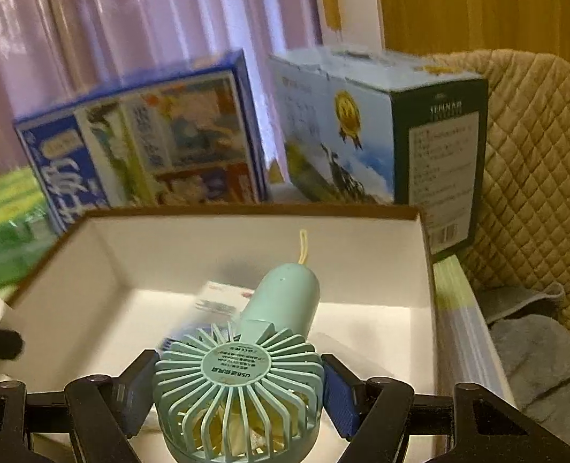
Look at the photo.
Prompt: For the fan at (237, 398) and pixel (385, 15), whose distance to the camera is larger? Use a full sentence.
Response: Between pixel (385, 15) and the fan at (237, 398), the one that lies farther from the camera is pixel (385, 15).

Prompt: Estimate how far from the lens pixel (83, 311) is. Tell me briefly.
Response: In camera coordinates, pixel (83, 311) has a depth of 0.39 m.

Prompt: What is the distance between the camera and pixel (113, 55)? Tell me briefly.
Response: Pixel (113, 55) has a depth from the camera of 1.21 m.

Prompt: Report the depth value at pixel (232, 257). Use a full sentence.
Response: Seen from the camera, pixel (232, 257) lies at a depth of 0.39 m.

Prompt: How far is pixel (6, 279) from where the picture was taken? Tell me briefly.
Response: The camera sees pixel (6, 279) at a depth of 0.48 m.

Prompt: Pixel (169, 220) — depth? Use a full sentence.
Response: Seen from the camera, pixel (169, 220) lies at a depth of 0.38 m.

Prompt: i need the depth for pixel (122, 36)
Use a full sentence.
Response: The estimated depth of pixel (122, 36) from the camera is 1.19 m.

